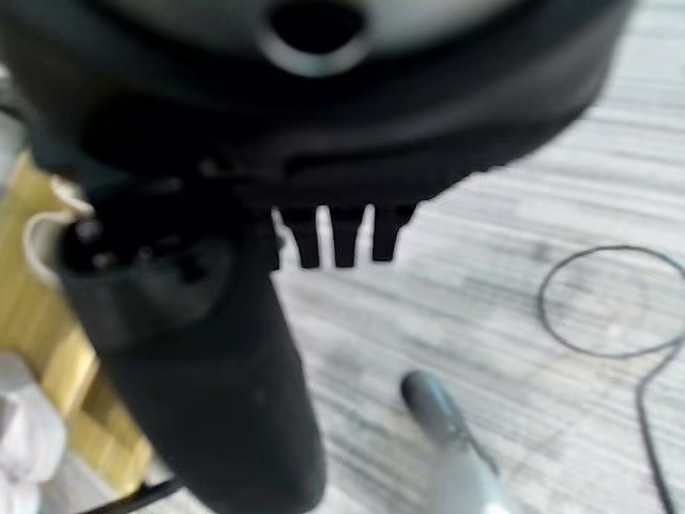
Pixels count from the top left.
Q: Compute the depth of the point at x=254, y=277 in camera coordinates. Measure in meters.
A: 0.073m
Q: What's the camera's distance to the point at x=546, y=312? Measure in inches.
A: 19.9in
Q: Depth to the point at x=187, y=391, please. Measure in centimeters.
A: 7.1cm
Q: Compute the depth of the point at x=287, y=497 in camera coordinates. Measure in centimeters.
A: 9.8cm
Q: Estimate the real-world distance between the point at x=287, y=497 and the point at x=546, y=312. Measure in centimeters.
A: 52.7cm
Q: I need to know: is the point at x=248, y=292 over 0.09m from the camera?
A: No
